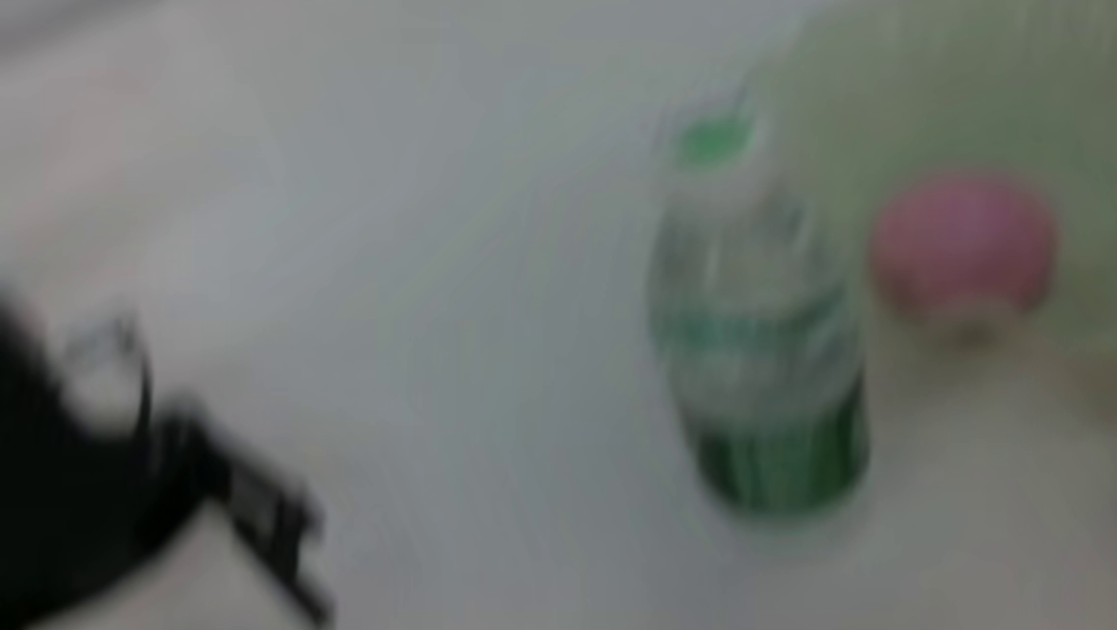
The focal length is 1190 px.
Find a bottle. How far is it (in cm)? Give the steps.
Position in the image: (758, 349)
Opposite edges: (652, 341), (846, 276)
Span in the image = √((846 − 652)² + (341 − 276)²) = 205 px
Real span ≈ 5.9 cm
Distance = focal length × real span / span in the image = 1190 × 5.9 / 205 = 34.2 cm
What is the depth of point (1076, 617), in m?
0.37
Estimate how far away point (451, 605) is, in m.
0.42
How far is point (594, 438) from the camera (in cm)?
46.0
